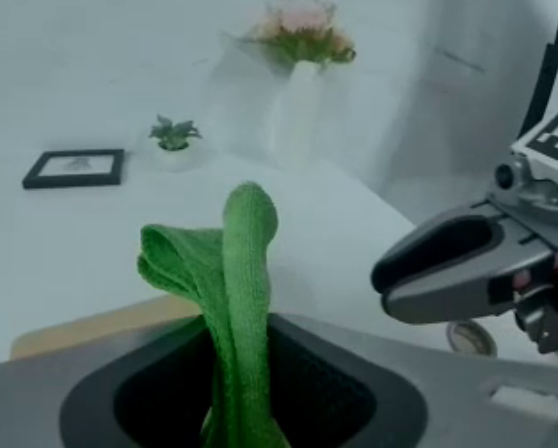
Q: Please tell me the depth of point (244, 175) as seen from the camera.
1. 481mm 2. 219mm
A: 1
Q: How far does the cloth at (246, 308) lie from the point of view of this shot?
1. 101mm 2. 176mm
A: 1
Q: Which has more distance from the camera: point (345, 351) or point (397, 8)?
1. point (397, 8) 2. point (345, 351)
A: 1
Q: Is point (111, 150) more in the foreground than point (450, 304)?
1. No 2. Yes
A: 1
Q: Guess how far point (75, 313) is from the lens.
1. 209mm 2. 44mm 3. 20mm 4. 96mm
A: 1
Q: Distance from camera to point (219, 356): does it exceed 50mm?
1. Yes 2. No
A: 1
Q: How far is point (244, 175) to the cloth at (246, 308)?
1. 402mm 2. 201mm
A: 1
Q: Point (450, 304) and point (111, 150): distance?
1. 532mm 2. 313mm
A: 1
